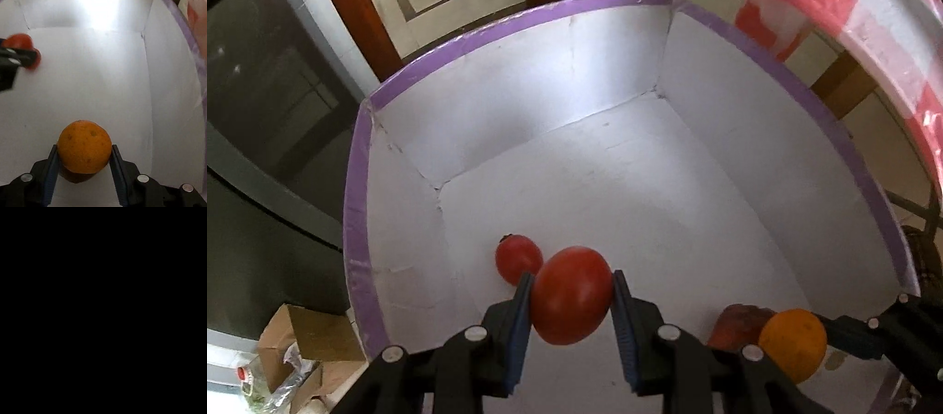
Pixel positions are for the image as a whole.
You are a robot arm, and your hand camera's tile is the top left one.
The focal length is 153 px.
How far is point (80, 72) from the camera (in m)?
0.230
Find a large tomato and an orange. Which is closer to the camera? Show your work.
Large tomato: at (17, 41), depth: about 13.3 cm
Orange: at (84, 141), depth: about 10.5 cm
Compare the depths: 10.5 < 13.3
Answer: orange
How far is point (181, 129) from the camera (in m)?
0.125
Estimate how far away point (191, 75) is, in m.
0.116
